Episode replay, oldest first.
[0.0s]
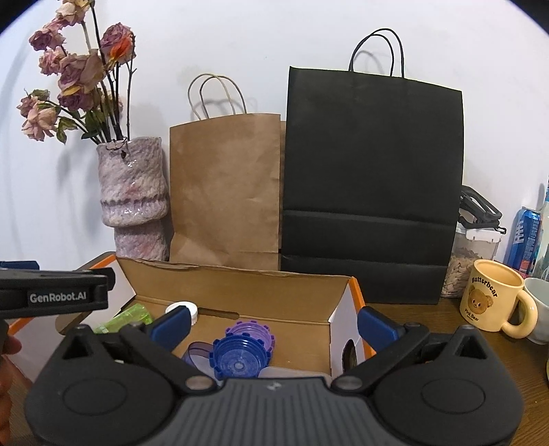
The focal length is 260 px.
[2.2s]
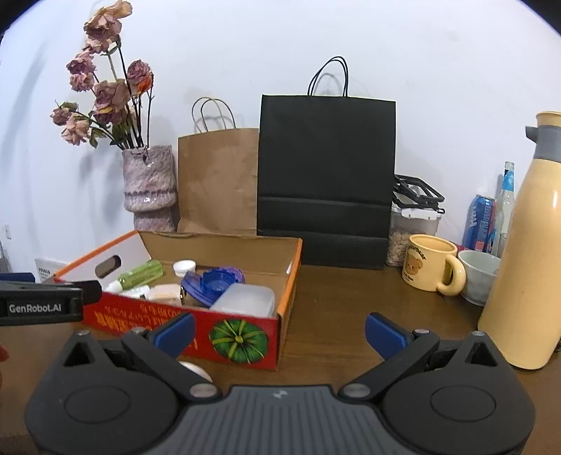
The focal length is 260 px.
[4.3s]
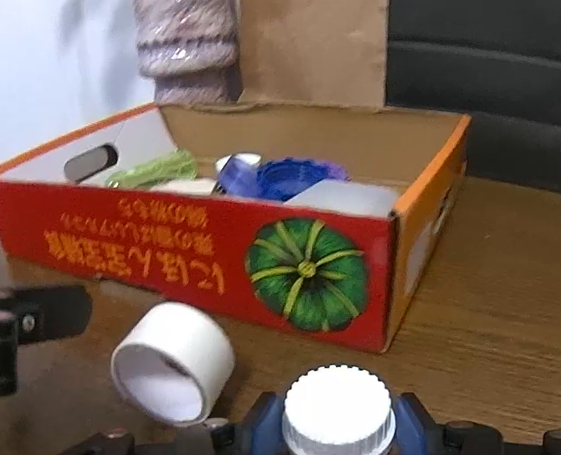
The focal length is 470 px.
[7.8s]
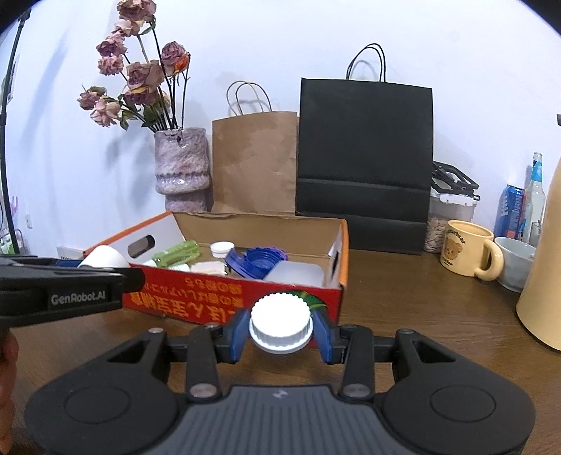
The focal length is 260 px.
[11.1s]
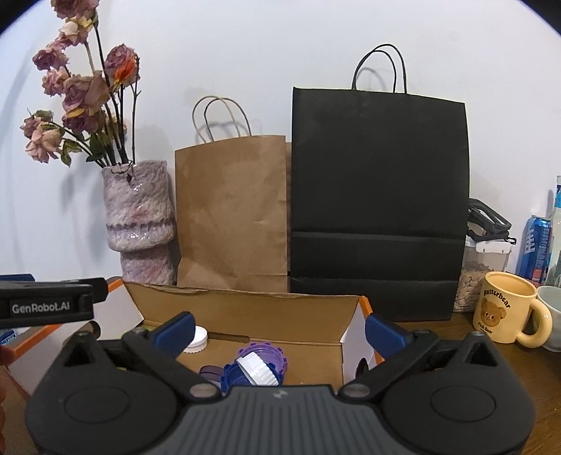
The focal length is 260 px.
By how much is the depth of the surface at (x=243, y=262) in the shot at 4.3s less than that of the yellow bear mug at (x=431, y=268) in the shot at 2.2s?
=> 17.0 centimetres
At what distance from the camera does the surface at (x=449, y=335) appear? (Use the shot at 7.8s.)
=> approximately 24.1 centimetres
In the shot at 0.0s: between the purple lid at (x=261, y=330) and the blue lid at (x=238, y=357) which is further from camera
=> the purple lid
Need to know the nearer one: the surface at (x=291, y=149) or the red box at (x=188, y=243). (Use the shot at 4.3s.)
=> the red box at (x=188, y=243)
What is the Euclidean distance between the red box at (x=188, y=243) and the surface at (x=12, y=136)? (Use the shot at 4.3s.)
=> approximately 102.4 centimetres
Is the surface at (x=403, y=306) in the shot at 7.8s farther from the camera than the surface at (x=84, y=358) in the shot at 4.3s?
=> yes
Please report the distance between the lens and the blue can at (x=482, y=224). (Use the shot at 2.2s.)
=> approximately 47.5 centimetres
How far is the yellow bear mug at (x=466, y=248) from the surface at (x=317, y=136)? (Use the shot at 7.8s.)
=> approximately 33.1 centimetres
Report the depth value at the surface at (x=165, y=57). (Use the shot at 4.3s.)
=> approximately 53.9 centimetres
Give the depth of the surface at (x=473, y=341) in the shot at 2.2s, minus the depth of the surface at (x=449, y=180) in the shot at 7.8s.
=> -32.2 centimetres
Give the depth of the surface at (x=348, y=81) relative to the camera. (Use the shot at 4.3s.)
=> approximately 49.4 centimetres
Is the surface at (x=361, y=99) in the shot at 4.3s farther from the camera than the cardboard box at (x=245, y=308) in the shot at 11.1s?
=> yes
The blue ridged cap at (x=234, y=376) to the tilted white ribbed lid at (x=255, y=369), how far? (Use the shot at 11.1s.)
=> approximately 2.9 centimetres
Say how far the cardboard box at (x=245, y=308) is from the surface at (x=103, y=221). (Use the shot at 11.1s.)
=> approximately 47.0 centimetres
